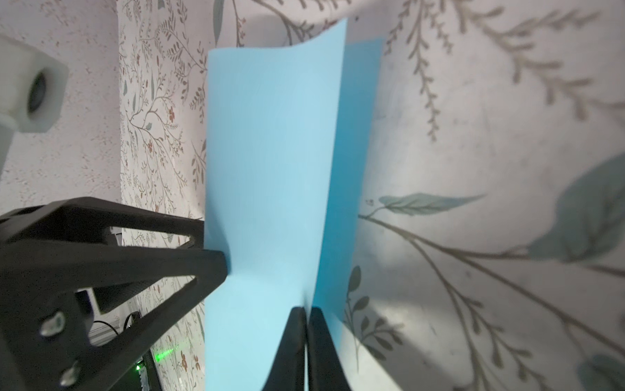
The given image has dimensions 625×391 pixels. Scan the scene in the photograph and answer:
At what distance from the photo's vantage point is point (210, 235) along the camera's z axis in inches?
5.56

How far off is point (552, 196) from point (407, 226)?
34 millimetres

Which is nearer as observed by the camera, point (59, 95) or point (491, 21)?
point (491, 21)

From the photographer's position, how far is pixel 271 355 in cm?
12.3

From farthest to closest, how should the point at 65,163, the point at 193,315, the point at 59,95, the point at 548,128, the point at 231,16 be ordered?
the point at 65,163 > the point at 193,315 > the point at 231,16 > the point at 59,95 > the point at 548,128

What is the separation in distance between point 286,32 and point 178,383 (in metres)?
0.372

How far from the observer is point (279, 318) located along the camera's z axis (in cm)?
11.5

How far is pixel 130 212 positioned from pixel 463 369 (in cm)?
17.1

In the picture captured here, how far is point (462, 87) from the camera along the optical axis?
63mm

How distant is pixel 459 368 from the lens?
0.072 m

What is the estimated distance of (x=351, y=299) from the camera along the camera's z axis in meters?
0.096

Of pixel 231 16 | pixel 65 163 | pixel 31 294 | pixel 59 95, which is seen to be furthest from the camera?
pixel 65 163

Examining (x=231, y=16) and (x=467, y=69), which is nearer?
(x=467, y=69)

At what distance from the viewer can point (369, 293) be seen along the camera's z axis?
0.090 metres

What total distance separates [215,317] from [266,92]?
0.140 meters

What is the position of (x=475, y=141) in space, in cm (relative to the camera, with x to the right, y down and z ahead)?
(4.3, -1.3, 6.3)

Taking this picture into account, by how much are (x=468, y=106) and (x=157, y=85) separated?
282mm

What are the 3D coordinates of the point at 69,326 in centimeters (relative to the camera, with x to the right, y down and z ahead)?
(-9.2, 4.6, 8.7)

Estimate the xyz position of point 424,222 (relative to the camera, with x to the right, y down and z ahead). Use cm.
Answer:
(3.5, 0.8, 7.4)

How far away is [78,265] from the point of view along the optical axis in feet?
0.267

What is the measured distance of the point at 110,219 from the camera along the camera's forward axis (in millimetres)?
132

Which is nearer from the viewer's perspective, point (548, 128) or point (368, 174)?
point (548, 128)

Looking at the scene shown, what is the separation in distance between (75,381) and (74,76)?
51.0 cm
